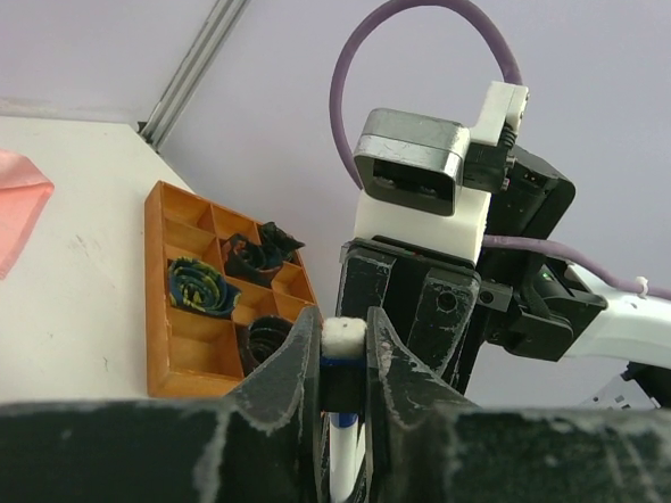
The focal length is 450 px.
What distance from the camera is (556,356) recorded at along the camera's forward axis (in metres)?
0.294

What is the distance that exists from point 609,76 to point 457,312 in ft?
2.053

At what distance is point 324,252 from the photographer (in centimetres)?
83.8

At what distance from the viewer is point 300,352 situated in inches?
4.01

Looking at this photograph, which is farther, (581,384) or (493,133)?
(581,384)

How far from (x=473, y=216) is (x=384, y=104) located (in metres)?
0.597

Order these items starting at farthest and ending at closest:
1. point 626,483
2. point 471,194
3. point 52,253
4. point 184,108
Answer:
point 184,108, point 52,253, point 471,194, point 626,483

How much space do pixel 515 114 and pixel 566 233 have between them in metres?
0.596

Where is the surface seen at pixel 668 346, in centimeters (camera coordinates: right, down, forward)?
(26.0, 7.4, 33.3)

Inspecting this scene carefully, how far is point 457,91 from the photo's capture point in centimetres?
69.8

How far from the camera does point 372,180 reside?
0.189 m

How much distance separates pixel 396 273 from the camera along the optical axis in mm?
197

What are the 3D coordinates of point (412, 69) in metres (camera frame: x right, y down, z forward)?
(0.124, -0.293, 0.715)

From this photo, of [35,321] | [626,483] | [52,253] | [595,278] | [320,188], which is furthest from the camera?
[320,188]

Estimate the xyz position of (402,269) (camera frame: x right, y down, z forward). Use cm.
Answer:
(3.0, 0.8, 19.6)

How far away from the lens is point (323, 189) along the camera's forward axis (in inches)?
31.95

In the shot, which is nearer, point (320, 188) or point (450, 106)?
point (450, 106)

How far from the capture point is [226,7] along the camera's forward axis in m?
0.780

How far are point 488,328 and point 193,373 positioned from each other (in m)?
0.320

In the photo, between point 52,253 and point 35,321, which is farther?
point 52,253

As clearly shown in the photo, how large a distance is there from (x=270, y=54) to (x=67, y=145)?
1.187ft

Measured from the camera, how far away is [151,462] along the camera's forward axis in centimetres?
3.2

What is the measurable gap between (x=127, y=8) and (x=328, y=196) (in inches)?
16.36
